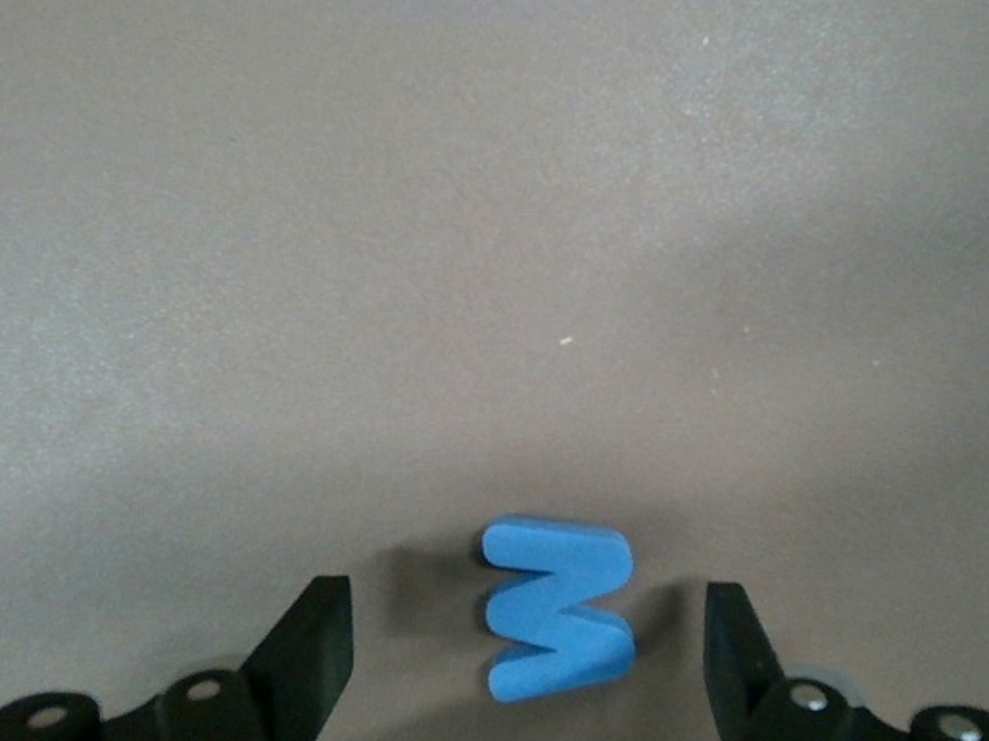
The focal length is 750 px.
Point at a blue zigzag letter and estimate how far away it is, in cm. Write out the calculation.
Pixel: (575, 645)
Endpoints: (556, 522), (563, 689)
Size in the image = sqrt((563 - 556)**2 + (689 - 522)**2) = 167 px
Physical size ~ 3.5 cm
Distance from the camera = focal length * physical size / size in the image = 750 * 3.5 / 167 = 15.7 cm
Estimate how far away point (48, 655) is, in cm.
16.0
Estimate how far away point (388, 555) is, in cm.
16.1
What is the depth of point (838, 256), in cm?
16.2
